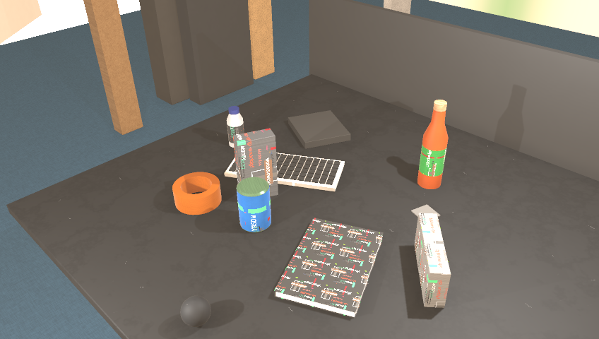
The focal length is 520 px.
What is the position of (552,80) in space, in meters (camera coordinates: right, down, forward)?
(0.645, -0.228, 1.337)

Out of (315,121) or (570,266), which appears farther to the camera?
(315,121)

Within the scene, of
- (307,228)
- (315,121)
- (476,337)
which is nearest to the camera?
(476,337)

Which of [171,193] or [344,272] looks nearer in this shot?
[344,272]

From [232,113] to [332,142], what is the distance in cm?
30.1

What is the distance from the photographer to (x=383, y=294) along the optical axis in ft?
3.424

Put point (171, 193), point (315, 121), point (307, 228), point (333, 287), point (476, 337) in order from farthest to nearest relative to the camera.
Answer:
point (315, 121), point (171, 193), point (307, 228), point (333, 287), point (476, 337)

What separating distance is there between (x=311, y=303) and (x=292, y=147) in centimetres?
60.4

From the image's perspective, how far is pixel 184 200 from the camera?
4.097 feet

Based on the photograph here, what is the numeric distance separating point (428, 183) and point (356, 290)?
1.384ft

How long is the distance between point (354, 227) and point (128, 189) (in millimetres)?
598

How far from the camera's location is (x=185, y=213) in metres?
1.272

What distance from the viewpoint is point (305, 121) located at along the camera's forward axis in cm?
160.7

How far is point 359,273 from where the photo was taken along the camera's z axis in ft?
3.508

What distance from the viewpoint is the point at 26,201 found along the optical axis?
4.347 ft

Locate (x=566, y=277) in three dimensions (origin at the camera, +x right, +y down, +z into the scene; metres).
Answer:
(0.549, 0.221, 1.075)

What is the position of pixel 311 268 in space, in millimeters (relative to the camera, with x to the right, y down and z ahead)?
(24, 204, 1085)

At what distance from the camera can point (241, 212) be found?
3.891 ft

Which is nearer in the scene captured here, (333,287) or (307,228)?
(333,287)

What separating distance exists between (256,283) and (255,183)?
228 mm

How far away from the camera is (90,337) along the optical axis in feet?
6.702

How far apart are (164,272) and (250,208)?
0.744 ft

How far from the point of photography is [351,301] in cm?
100.8
